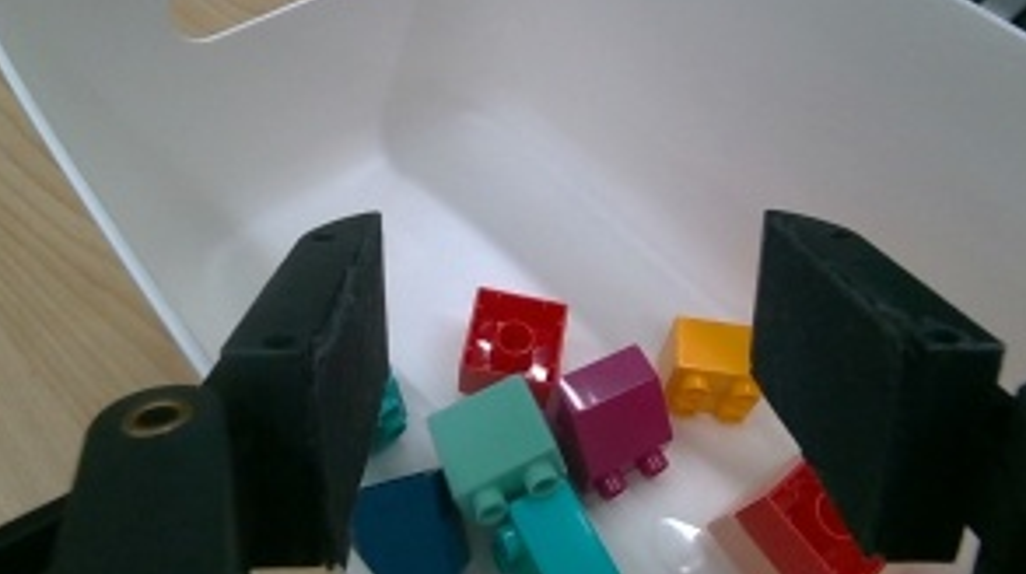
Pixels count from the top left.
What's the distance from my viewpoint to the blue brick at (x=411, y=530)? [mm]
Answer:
209 millimetres
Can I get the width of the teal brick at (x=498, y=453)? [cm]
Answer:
3.0 centimetres
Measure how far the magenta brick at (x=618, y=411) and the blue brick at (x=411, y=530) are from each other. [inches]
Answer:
2.7 inches
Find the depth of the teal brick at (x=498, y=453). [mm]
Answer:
206 millimetres
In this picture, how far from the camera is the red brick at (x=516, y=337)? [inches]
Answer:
9.8 inches
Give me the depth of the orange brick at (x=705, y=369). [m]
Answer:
0.240 metres
